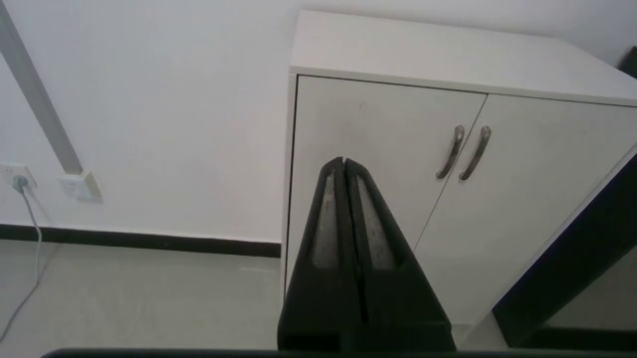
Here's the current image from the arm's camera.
Query: Report the depth value at pixel x=232, y=47.
Result: Close to 24 inches.
Query: Depth check: which is nearer the camera, pixel x=363, y=149 or pixel x=180, y=149?
Result: Pixel x=363, y=149 is closer to the camera.
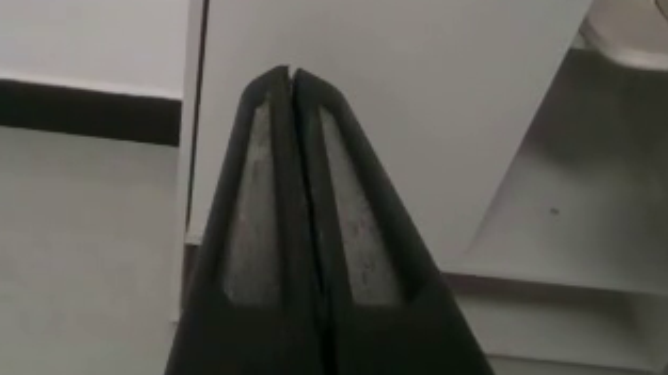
Query: Report the depth value at pixel x=555, y=160.
Result: Close to 29 inches.
Query: Depth check: which is nearer the camera, pixel x=536, y=199 or pixel x=491, y=156?
Result: Pixel x=491, y=156 is closer to the camera.
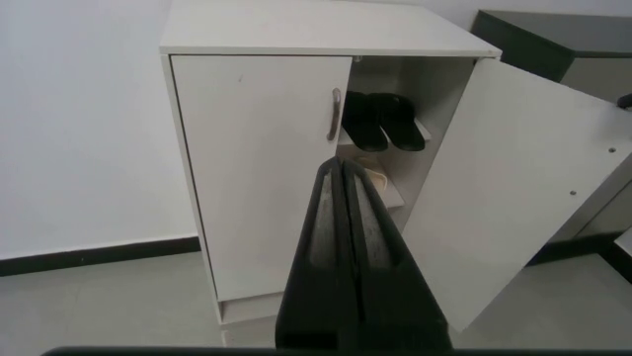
Query: Report the depth value at pixel x=232, y=229.
Result: Close to 23 inches.
Query: Depth check: which is nearer the camera, pixel x=95, y=39 or pixel x=247, y=290?
Result: Pixel x=95, y=39 is closer to the camera.
